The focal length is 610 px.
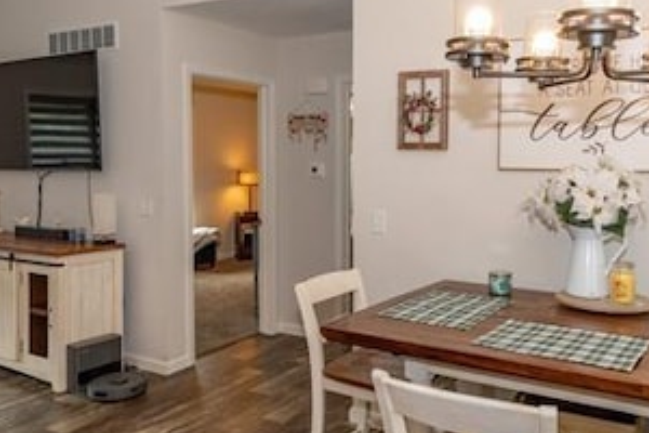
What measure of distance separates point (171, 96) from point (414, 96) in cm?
180

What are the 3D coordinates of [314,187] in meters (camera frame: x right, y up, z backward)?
(-0.04, 0.23, -4.76)

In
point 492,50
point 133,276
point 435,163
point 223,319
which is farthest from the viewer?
point 223,319

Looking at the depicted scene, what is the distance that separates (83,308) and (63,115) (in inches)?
51.8

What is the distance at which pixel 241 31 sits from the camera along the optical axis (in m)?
4.52

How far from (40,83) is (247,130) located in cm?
448

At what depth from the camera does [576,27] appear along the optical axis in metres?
1.53

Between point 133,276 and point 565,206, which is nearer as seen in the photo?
point 565,206

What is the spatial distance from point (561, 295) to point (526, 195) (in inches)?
22.4

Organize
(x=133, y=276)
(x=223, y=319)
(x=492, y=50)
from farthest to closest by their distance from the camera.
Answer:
(x=223, y=319)
(x=133, y=276)
(x=492, y=50)

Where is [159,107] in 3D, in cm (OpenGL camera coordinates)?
(-102, 70, -408)

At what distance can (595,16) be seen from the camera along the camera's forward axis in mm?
1486

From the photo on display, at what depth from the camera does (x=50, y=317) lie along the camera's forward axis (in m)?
4.00

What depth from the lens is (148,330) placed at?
432cm

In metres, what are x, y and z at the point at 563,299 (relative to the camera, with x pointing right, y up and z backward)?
(0.93, -0.32, -2.27)

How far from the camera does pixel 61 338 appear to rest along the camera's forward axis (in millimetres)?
3972

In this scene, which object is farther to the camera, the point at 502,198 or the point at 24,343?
the point at 24,343

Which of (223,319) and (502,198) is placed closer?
(502,198)

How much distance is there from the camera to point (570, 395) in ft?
5.51

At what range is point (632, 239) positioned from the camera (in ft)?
8.07

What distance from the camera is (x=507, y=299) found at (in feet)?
8.09

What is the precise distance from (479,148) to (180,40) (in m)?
2.25

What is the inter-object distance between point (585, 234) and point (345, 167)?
102 inches
